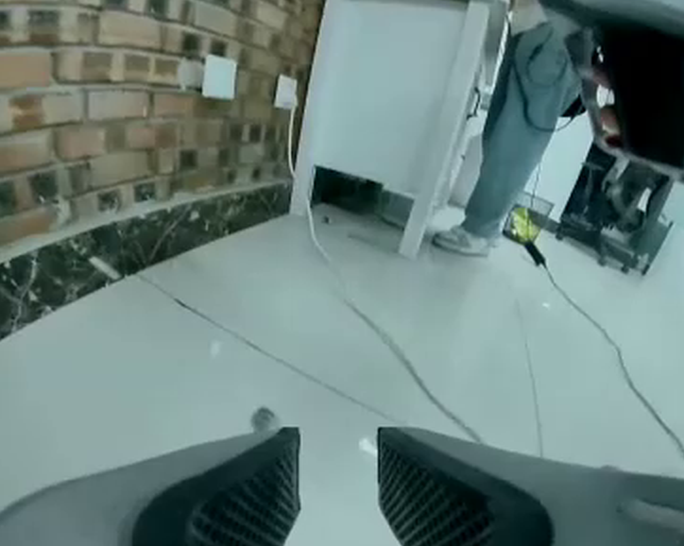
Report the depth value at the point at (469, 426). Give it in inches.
~14.5 inches
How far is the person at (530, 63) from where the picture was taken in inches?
~26.6 inches
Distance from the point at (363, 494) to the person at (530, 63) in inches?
~44.0 inches
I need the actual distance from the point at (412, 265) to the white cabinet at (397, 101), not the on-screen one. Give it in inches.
~18.8 inches
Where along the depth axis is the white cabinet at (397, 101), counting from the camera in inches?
~29.3 inches
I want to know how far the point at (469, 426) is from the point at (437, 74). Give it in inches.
~32.3 inches
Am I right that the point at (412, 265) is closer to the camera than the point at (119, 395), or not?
nope
